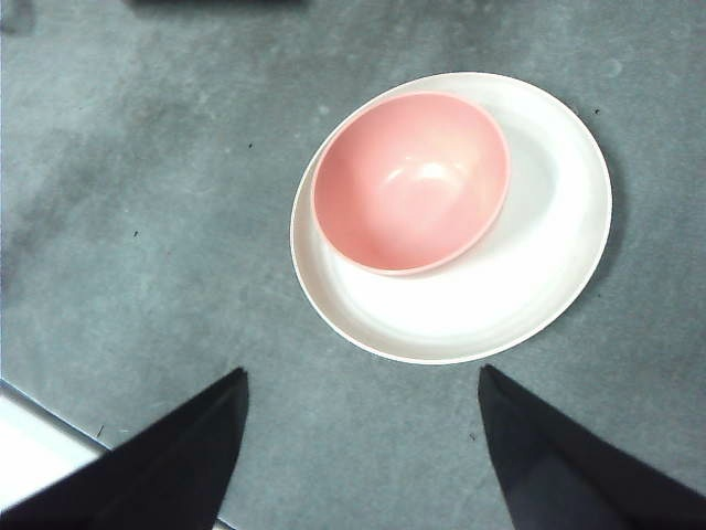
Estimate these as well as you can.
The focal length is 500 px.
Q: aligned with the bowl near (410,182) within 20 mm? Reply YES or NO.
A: NO
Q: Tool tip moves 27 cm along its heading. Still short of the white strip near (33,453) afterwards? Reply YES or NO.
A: NO
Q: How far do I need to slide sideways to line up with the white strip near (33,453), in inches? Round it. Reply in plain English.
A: The left/right gap between the gripper fingers and the white strip near (33,453) measures 10 in left.
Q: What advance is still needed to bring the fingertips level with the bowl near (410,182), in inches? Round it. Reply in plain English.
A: To be level with the bowl near (410,182), the gripper must still advance 10 in.
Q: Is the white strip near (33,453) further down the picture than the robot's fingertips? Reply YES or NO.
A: YES.
